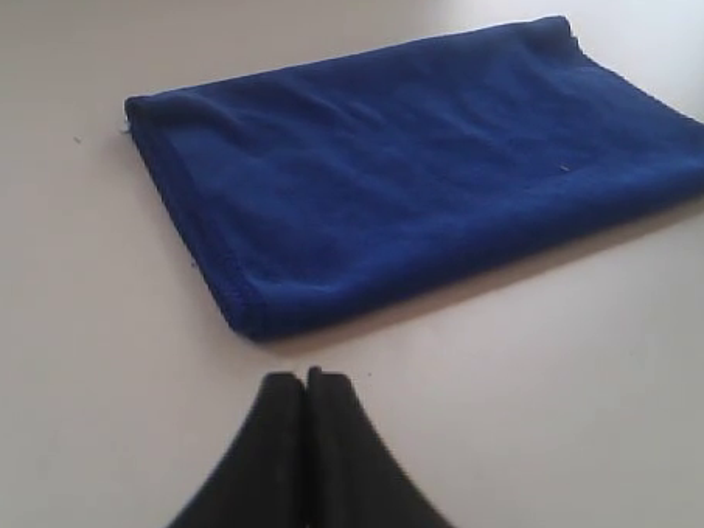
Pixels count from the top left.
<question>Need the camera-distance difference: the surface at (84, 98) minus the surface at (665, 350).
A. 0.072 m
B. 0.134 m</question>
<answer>A. 0.072 m</answer>
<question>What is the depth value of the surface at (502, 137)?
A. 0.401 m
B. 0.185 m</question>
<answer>A. 0.401 m</answer>
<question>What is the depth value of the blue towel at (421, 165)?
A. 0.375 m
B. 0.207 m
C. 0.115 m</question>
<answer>A. 0.375 m</answer>
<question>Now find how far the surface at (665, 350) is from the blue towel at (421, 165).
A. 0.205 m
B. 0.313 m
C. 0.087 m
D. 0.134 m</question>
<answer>D. 0.134 m</answer>
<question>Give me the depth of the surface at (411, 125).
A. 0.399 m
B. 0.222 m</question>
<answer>A. 0.399 m</answer>
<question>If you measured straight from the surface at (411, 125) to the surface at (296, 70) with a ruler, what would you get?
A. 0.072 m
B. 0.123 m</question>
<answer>A. 0.072 m</answer>
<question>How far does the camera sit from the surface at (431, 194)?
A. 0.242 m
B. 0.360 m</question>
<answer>B. 0.360 m</answer>
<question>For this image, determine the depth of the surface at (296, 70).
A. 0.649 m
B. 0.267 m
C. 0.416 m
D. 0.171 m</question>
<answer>C. 0.416 m</answer>
